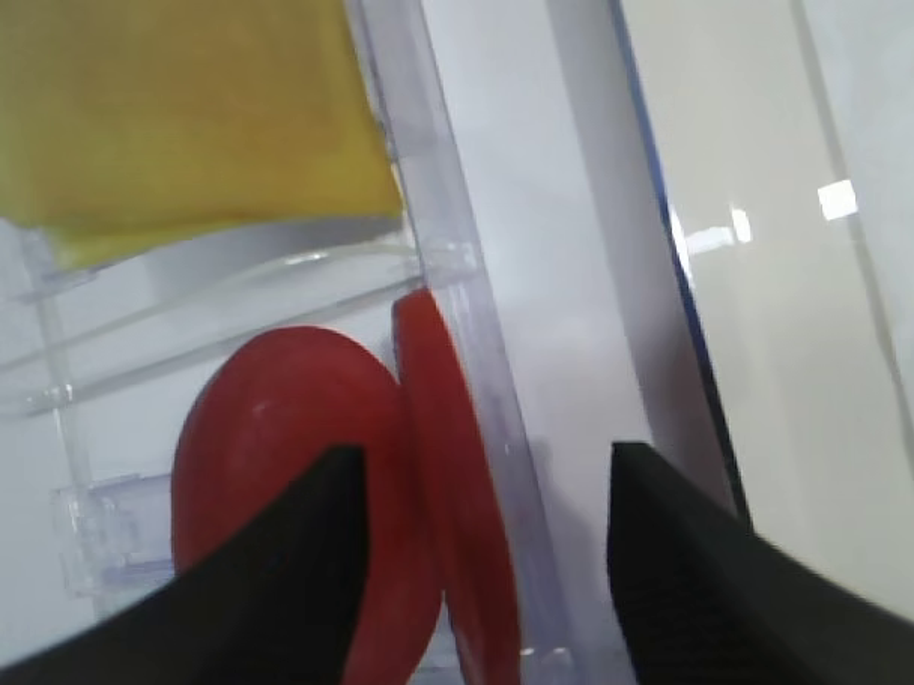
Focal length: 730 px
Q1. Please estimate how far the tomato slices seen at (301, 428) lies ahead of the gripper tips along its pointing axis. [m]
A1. The tomato slices seen at (301, 428): 0.038 m.

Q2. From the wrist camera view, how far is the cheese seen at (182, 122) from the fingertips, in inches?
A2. The fingertips are 4.0 in from the cheese seen at (182, 122).

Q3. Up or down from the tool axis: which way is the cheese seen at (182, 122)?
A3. To aim directly at the cheese seen at (182, 122), the end effector must shift, in its own frame, up.

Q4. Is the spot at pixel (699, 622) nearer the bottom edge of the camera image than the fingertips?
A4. Yes.

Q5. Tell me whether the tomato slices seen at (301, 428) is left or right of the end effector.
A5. Left!

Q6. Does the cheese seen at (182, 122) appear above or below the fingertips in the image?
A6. The cheese seen at (182, 122) appears above the fingertips in the image.

